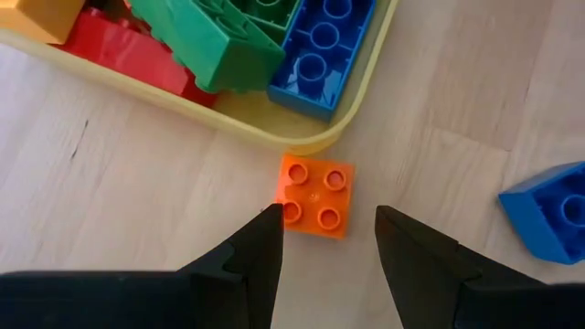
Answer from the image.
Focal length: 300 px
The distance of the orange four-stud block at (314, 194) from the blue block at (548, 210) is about 0.100 m.
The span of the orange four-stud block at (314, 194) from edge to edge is 0.030 m.
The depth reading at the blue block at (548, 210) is 0.124 m.
